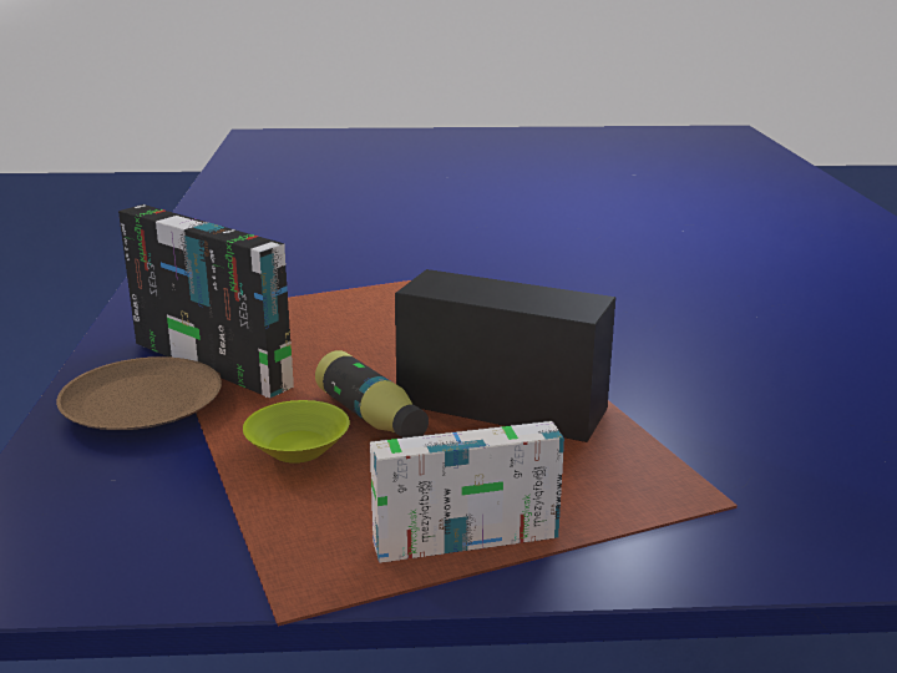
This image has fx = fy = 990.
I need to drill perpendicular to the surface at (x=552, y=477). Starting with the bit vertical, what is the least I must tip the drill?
About 90°.
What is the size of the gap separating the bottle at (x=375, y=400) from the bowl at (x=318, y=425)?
About 18 millimeters.
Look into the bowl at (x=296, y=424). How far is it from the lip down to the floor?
About 20 millimeters.
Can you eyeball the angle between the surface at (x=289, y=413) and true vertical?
About 41°.
